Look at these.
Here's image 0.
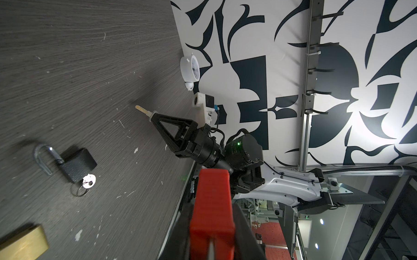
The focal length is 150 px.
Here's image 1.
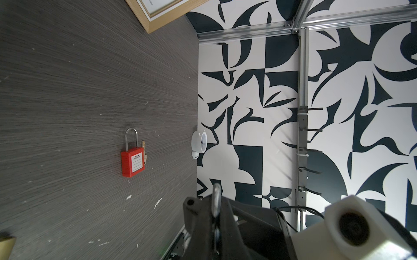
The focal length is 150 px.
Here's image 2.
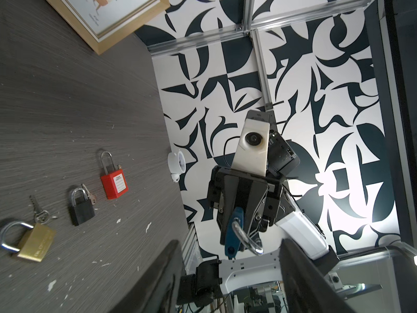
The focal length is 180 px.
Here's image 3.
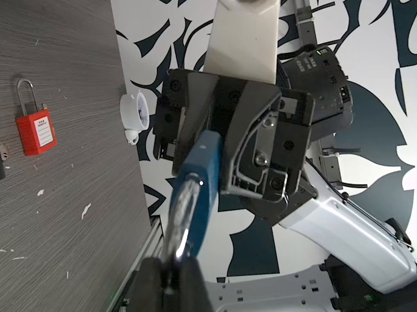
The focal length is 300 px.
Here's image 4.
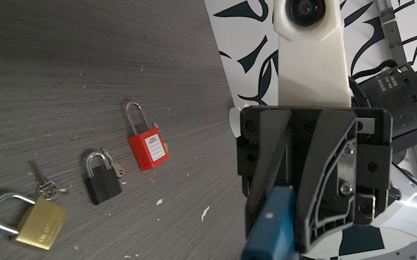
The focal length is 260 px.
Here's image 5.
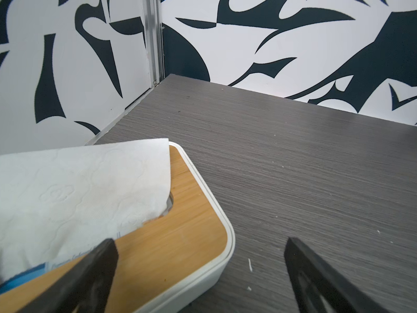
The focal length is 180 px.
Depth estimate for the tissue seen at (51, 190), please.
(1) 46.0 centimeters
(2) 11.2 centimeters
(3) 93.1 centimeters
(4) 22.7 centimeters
2
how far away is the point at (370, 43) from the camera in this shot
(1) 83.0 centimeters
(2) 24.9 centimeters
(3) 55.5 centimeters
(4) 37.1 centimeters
4
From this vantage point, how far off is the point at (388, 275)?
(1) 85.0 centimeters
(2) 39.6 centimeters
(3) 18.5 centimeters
3
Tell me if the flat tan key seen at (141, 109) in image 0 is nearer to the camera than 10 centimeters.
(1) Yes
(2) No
2
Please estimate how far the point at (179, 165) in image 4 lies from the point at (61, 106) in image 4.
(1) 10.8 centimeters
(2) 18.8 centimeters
2
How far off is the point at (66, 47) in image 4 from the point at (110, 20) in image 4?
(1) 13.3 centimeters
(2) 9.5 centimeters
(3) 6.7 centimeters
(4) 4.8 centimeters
2
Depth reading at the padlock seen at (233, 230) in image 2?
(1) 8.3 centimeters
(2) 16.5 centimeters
2
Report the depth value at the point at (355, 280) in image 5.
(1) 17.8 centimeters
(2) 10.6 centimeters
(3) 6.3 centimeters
1
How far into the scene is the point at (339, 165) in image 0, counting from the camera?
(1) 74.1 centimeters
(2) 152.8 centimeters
1
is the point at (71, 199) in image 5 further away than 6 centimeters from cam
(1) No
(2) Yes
2
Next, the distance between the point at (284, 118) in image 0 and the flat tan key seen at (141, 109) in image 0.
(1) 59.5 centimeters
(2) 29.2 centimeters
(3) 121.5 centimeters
1
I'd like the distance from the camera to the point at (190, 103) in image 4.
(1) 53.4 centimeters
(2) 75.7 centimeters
1
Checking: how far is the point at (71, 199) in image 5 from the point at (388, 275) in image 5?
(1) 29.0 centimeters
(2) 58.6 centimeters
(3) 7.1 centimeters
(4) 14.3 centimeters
1
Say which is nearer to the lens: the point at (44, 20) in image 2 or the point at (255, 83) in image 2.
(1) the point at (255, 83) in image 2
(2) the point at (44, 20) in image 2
2
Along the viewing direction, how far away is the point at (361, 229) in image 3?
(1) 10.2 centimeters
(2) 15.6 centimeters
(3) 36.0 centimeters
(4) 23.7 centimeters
3
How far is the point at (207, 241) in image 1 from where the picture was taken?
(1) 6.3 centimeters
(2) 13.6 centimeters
1
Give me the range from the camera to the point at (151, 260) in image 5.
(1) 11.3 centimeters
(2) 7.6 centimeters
1
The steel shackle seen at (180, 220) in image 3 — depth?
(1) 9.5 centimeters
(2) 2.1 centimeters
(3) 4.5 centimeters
1
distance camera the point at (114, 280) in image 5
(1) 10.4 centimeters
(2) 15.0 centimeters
1
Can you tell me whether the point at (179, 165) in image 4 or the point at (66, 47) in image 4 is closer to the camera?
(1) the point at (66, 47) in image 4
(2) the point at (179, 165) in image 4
1
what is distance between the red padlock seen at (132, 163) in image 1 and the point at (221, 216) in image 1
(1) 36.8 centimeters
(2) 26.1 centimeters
2
